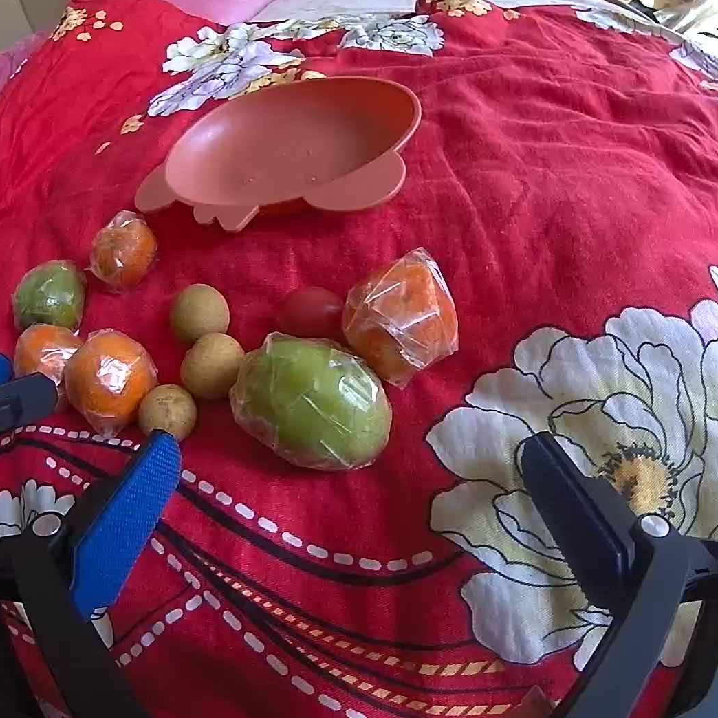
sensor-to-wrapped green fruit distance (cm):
12.1
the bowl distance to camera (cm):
24.8
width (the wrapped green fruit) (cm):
5.3
